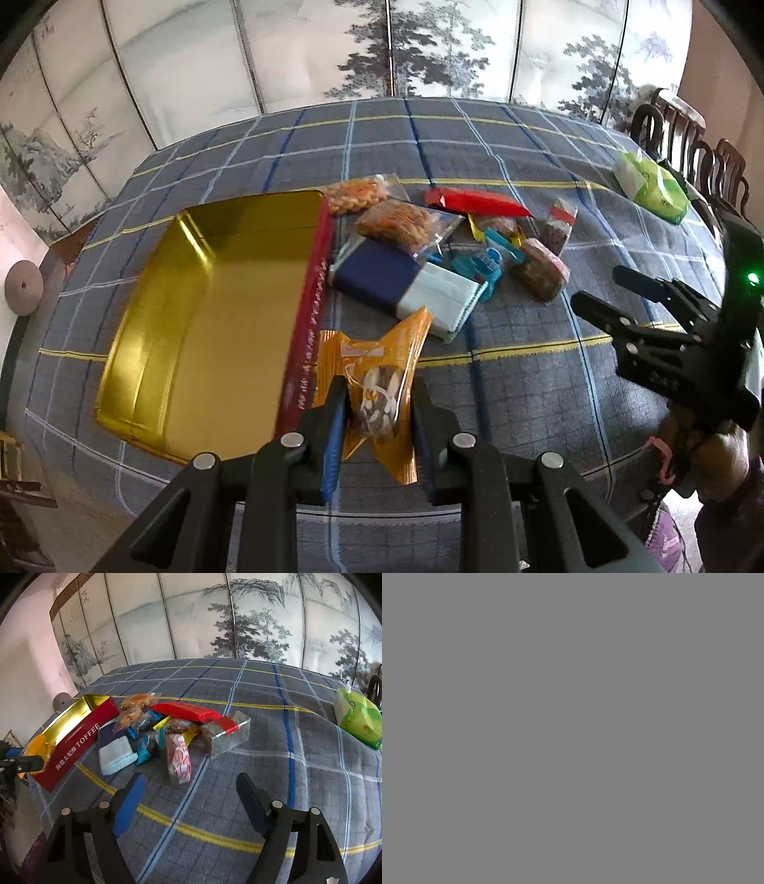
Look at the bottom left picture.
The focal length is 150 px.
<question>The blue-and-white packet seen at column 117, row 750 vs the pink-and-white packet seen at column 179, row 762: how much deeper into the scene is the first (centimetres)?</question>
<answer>The blue-and-white packet seen at column 117, row 750 is 4.7 cm farther back.</answer>
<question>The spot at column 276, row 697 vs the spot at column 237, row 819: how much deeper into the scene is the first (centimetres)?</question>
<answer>The spot at column 276, row 697 is 13.7 cm farther back.</answer>
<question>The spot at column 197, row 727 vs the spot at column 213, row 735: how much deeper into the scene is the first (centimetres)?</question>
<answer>The spot at column 197, row 727 is 4.6 cm farther back.</answer>
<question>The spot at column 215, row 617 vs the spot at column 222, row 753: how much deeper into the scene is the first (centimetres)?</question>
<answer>The spot at column 215, row 617 is 53.5 cm farther back.</answer>
